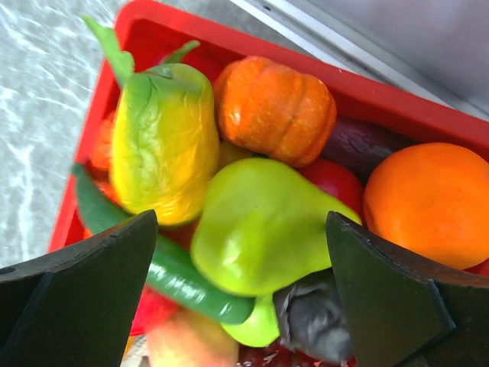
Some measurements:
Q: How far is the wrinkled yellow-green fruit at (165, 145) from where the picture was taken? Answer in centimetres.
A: approx. 15.3 cm
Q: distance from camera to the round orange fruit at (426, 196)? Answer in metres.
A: approx. 0.154 m
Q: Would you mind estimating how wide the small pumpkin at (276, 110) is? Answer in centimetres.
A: approx. 5.0 cm
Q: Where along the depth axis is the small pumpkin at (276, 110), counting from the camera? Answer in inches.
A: approx. 6.4 in
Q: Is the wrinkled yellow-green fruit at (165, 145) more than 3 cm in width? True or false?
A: true
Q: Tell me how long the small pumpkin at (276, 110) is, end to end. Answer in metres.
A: approx. 0.075 m
